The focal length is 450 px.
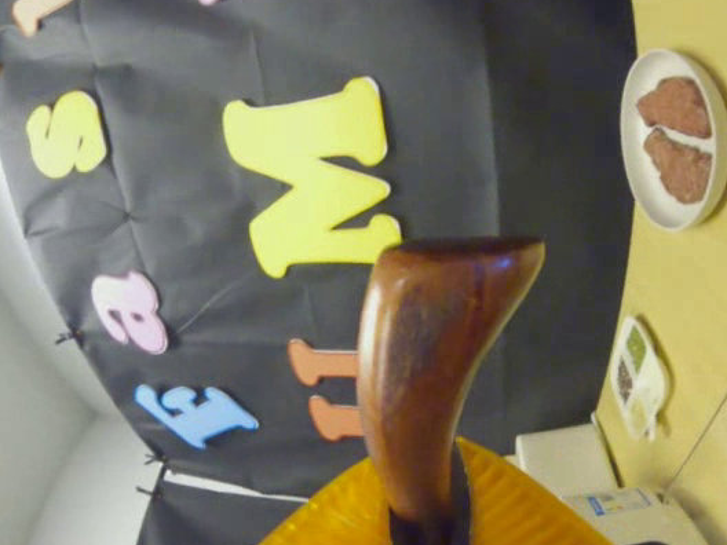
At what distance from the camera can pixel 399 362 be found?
82 mm

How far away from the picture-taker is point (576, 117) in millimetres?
549

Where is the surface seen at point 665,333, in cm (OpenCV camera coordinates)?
(37.8, 9.2, 45.7)

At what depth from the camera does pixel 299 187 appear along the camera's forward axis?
70.9cm

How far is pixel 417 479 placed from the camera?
3.65 inches

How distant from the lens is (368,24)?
1.834ft

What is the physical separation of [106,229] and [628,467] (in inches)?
42.41

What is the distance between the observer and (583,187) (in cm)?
59.8

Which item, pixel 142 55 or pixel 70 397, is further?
pixel 70 397

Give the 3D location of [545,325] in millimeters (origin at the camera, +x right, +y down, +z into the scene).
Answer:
(312, 106, 710)

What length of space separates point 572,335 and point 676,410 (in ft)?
0.988

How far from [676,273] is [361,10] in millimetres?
599

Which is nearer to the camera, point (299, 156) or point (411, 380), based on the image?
point (411, 380)

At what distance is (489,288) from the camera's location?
0.256 ft

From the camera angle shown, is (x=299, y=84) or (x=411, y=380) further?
(x=299, y=84)

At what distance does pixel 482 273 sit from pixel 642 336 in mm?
569

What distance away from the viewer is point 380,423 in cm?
8.9

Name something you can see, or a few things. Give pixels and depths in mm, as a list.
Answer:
- wooden spoon [431,351]: 81 mm
